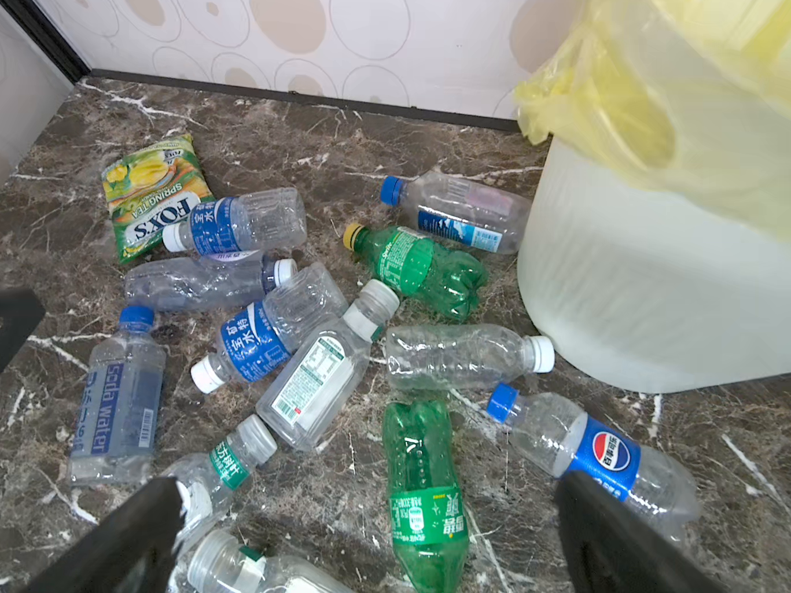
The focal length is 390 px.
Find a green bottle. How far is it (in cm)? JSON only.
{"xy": [420, 487], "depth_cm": 30.4}
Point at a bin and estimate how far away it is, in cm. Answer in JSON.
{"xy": [685, 300], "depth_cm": 21.1}
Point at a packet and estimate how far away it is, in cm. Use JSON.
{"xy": [154, 193], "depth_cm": 49.8}
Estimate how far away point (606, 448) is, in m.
0.302
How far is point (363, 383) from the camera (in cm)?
40.0
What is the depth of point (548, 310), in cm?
35.4
